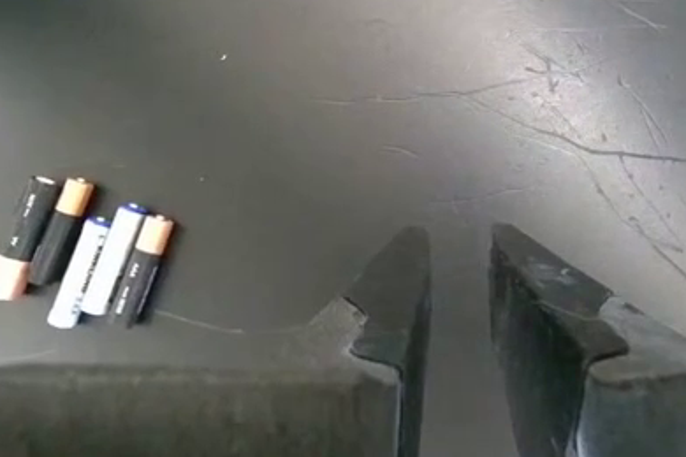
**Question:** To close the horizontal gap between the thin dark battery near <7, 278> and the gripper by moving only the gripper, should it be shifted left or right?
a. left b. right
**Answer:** a. left

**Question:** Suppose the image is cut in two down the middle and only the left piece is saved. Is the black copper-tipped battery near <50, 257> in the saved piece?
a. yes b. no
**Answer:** a. yes

